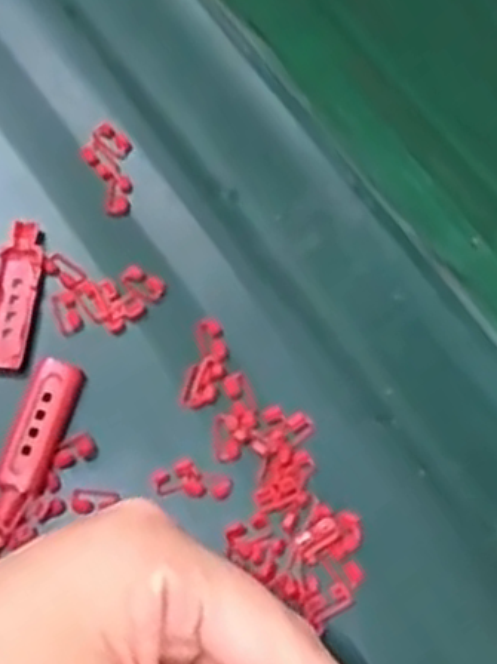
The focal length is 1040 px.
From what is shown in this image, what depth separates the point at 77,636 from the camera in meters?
0.219

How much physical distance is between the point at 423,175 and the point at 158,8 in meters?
0.119

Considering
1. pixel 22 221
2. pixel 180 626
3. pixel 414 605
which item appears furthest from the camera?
pixel 22 221

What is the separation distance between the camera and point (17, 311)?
36.2 cm

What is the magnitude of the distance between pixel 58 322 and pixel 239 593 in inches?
6.19

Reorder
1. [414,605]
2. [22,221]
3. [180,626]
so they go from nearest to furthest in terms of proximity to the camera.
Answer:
[180,626] < [414,605] < [22,221]

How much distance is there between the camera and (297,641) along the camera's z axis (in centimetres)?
22.9

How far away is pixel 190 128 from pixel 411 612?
0.187 meters

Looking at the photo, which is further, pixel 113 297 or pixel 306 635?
pixel 113 297

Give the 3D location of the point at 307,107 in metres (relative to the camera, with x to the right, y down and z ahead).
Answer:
(0.022, -0.084, 0.385)

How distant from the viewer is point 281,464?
0.335 meters

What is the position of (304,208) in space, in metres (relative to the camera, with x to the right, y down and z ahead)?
(0.020, -0.044, 0.368)

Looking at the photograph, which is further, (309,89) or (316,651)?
(309,89)

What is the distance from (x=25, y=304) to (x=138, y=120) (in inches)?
3.17

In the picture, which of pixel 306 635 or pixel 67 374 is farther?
pixel 67 374

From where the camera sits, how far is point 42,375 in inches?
13.68

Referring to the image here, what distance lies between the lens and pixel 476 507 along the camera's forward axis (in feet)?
1.089

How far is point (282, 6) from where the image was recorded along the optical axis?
38.5 cm

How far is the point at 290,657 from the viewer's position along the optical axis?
0.749 ft

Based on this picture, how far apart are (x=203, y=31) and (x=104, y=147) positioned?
60 mm

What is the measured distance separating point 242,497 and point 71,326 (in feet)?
0.273

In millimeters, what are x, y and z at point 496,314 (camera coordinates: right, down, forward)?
(88, -6, 366)

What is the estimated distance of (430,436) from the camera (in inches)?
13.41
